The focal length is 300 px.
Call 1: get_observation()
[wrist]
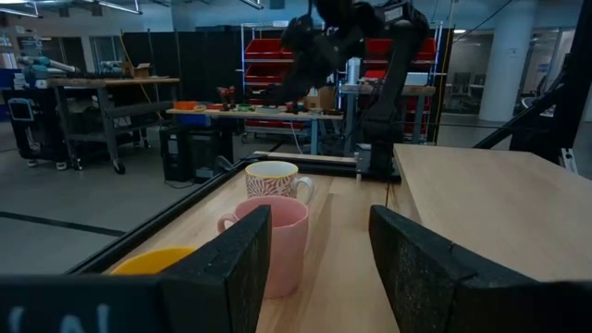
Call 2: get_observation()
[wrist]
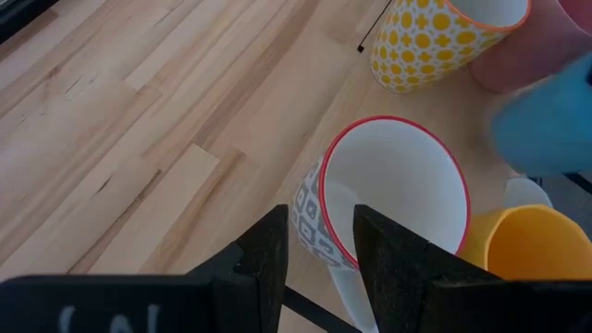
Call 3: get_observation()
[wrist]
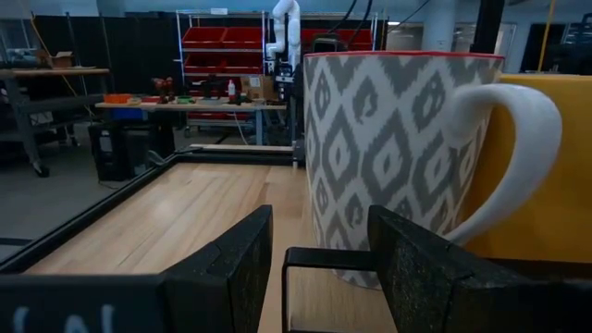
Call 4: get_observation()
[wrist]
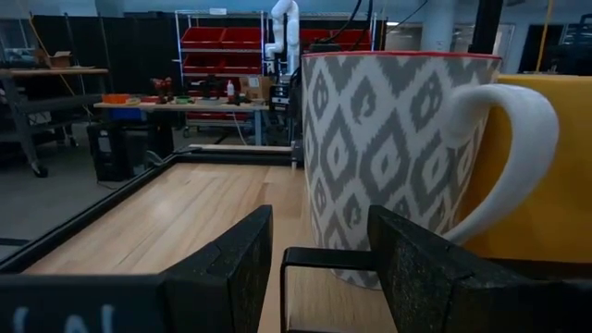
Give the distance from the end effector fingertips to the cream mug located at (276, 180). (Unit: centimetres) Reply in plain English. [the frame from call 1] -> It's 34.4 cm.
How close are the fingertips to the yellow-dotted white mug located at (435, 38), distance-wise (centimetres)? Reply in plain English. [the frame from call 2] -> My estimate: 18.8 cm.
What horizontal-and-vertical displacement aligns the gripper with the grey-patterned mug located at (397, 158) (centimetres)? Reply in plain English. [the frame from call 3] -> Slide 3.4 cm to the right and 1.5 cm up.
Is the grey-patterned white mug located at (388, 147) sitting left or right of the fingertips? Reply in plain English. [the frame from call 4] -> Right, no doubt.
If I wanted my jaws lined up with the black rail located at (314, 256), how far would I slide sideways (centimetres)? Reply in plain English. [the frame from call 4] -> Maybe 0.3 cm to the left.
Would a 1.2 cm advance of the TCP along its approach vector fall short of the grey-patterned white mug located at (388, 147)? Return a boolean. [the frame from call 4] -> True
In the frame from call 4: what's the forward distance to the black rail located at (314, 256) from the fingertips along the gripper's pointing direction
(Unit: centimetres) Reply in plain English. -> 0.8 cm in the pointing direction.
